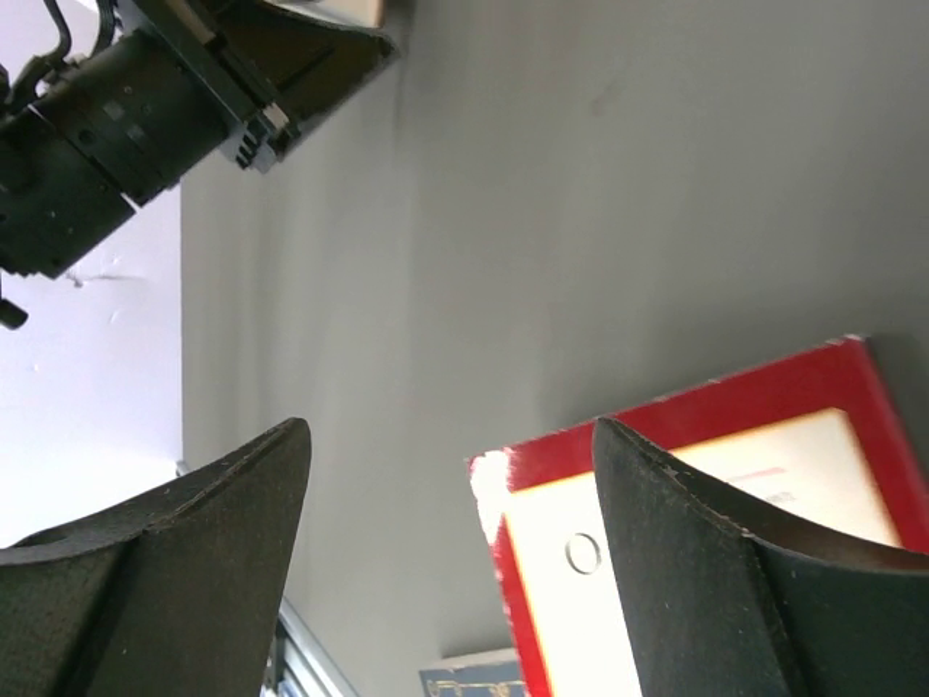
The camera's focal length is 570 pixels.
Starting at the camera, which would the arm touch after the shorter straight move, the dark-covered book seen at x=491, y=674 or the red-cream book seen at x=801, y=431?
The red-cream book
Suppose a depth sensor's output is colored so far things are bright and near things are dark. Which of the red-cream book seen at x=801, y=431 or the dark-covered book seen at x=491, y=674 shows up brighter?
The dark-covered book
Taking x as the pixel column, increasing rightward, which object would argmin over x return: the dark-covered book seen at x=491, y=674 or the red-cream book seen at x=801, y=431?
The dark-covered book
